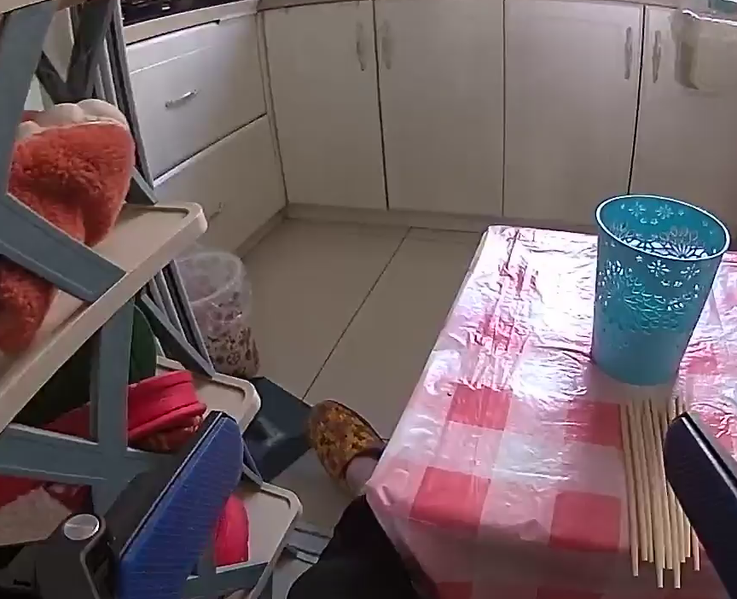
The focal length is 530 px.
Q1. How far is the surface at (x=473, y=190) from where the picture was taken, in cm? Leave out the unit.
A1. 153

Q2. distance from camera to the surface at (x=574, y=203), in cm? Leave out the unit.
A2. 143

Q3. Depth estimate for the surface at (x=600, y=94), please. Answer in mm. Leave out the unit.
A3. 1215

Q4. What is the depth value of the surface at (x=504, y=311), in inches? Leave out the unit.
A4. 24

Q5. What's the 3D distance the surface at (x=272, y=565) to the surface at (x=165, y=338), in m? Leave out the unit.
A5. 0.24

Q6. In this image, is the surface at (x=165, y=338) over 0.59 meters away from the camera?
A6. no

